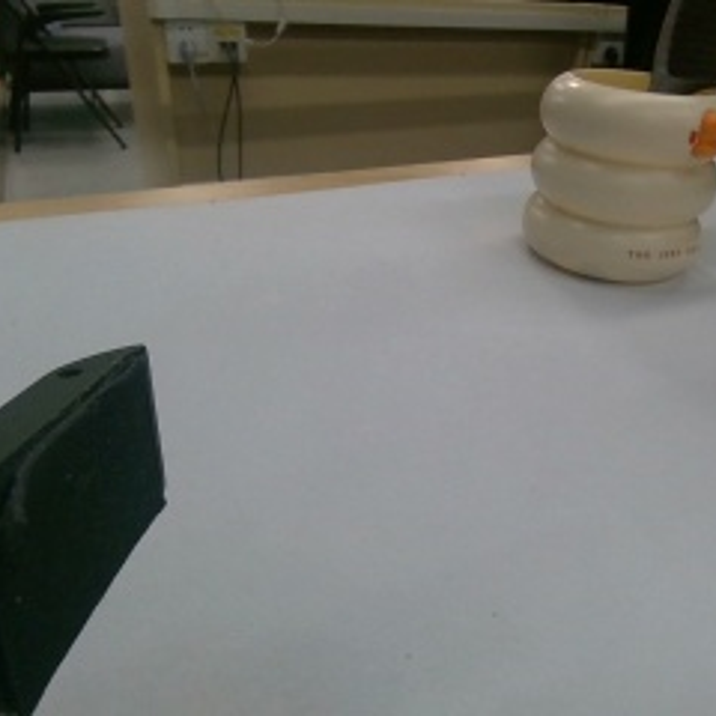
- What does the cream ribbed holder at pixel <625, 174> measure across?
- 9.7 cm
